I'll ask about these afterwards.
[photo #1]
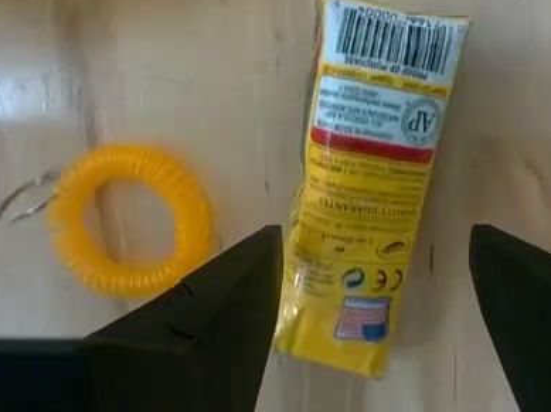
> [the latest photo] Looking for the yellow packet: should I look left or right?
right
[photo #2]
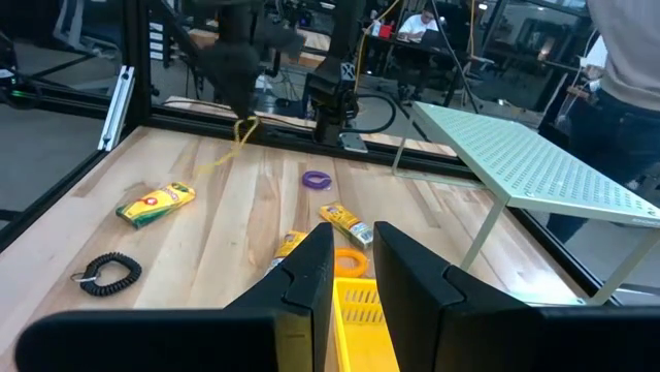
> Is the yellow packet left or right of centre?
left
